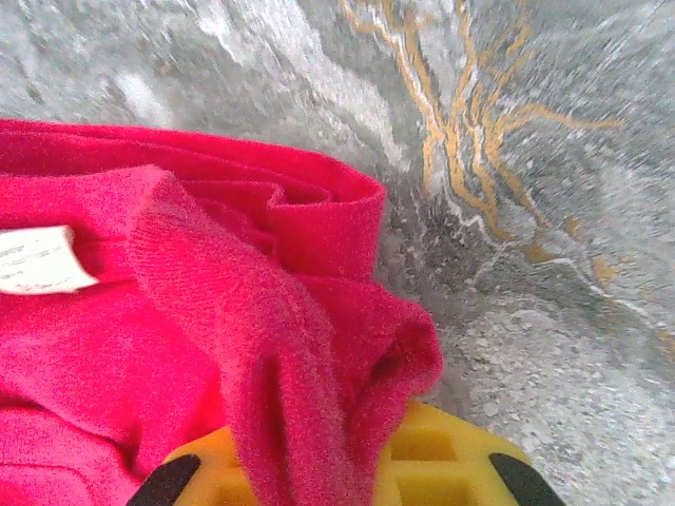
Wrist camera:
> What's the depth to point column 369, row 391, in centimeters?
8.1 centimeters.
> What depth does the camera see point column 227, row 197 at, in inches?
4.1 inches.
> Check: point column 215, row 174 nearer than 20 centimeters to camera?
Yes.
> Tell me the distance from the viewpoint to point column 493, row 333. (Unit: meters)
0.110 meters.
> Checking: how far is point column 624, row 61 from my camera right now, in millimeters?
92 millimeters.
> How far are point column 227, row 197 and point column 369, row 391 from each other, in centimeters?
5.9 centimeters.
